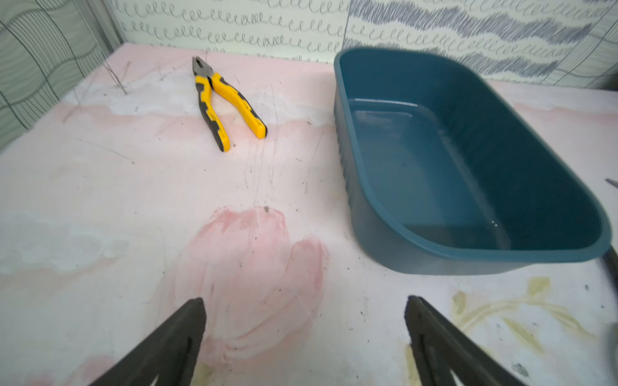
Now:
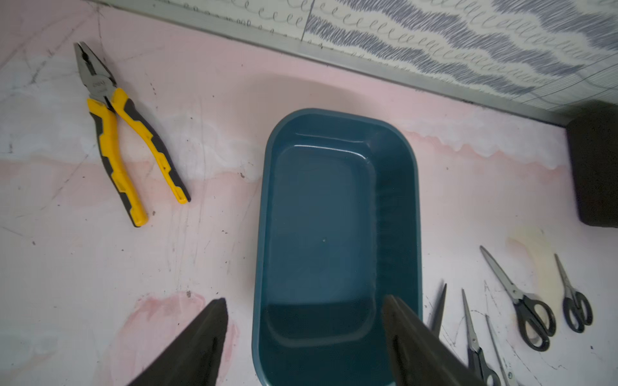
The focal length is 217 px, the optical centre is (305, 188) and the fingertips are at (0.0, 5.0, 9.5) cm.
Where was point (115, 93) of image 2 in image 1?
[214, 74]
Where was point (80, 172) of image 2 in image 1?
[180, 121]
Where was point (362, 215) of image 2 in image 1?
[438, 149]
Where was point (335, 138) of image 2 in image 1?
[387, 101]
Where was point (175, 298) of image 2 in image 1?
[252, 212]
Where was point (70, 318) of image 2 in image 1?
[147, 223]
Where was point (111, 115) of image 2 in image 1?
[210, 85]
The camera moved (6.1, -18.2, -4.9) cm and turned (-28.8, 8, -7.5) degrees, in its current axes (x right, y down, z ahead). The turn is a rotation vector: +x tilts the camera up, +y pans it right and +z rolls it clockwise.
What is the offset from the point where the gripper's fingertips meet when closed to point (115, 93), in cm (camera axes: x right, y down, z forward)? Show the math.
Match in image 1: (214, 74)
Lens distortion: small
With the camera's turn undone = (214, 74) rotated by (28.8, -8, 7.5) degrees = (136, -199)
Shift in y = -199 - 93 = -292 px
Pixels from centre = -199 - 188 = -387 px
Depth = (focal length · move down - pixels from centre · move ahead) / shift = (217 · (-18.2) - (-387) · (-4.9)) / (-292) = (-3949.4 - 1896.3) / (-292) = -5845.7 / (-292) = 20.0 cm
Right of the camera ≈ -17.6 cm
Down from the camera ≈ -8.2 cm
From the fingertips = (right, down, depth) - fingertips = (-17.6, -8.2, 20.0) - (0.0, 5.0, 9.5) = (-17.6, -13.2, 10.5) cm
Between the fingers? no
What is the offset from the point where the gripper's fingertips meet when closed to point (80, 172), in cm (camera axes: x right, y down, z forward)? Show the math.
Match in image 1: (180, 121)
Lens distortion: small
With the camera's turn undone = (180, 121) rotated by (28.8, -8, 7.5) degrees = (91, -92)
Shift in y = -92 - 172 = -264 px
Pixels from centre = -92 - 188 = -280 px
Depth = (focal length · move down - pixels from centre · move ahead) / shift = (217 · (-18.2) - (-280) · (-4.9)) / (-264) = (-3949.4 - 1372) / (-264) = -5321.4 / (-264) = 20.2 cm
Right of the camera = (x - centre x) · depth / focal length = (80 - 305) · 20.2 / 217 = -20.9 cm
Down from the camera = (y - centre y) · depth / focal length = (172 - 188) · 20.2 / 217 = -1.5 cm
From the fingertips = (right, down, depth) - fingertips = (-20.9, -1.5, 20.2) - (0.0, 5.0, 9.5) = (-20.9, -6.5, 10.7) cm
Between the fingers? no
